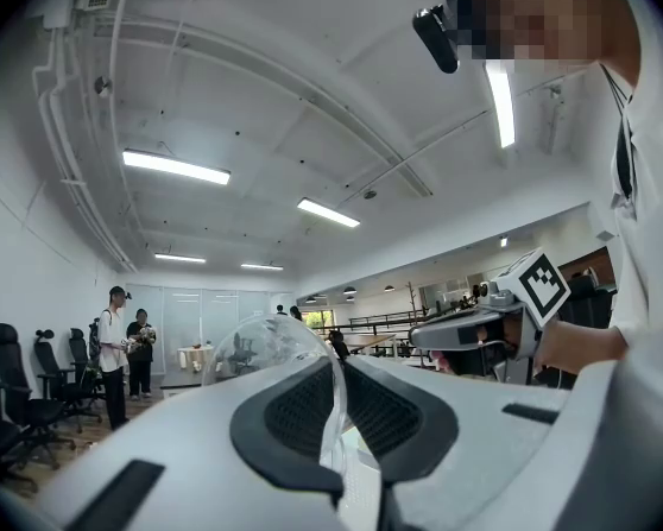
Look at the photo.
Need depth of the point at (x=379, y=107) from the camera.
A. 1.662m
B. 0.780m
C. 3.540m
A.
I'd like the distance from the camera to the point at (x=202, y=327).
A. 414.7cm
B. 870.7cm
A.
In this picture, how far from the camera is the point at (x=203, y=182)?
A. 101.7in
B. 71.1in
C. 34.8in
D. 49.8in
A.
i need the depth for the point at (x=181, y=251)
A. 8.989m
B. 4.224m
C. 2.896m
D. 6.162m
B.
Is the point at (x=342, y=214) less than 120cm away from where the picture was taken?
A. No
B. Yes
A.
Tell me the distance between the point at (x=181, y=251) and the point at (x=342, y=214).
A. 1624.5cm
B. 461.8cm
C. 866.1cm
B.
